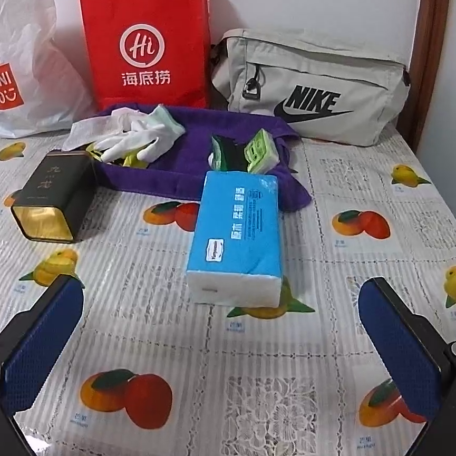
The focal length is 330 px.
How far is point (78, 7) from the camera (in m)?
0.60
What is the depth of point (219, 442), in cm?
20.2
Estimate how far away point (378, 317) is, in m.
0.09
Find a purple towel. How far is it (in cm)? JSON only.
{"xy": [177, 174], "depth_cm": 43.0}
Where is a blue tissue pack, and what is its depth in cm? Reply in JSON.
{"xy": [233, 267], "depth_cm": 28.6}
